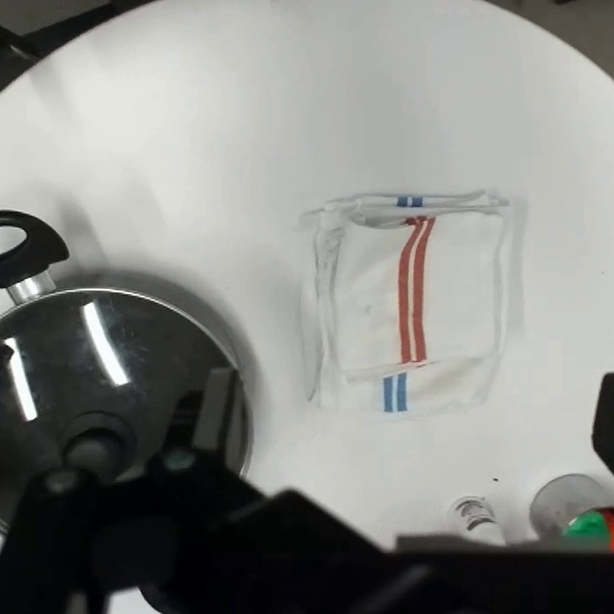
Should the operator aim the camera further left or right to push the lid out of the frame sooner?
a. left
b. right

b

If you kept only the pixel columns with index below width / 2, would the lid still be visible?
a. yes
b. no

a

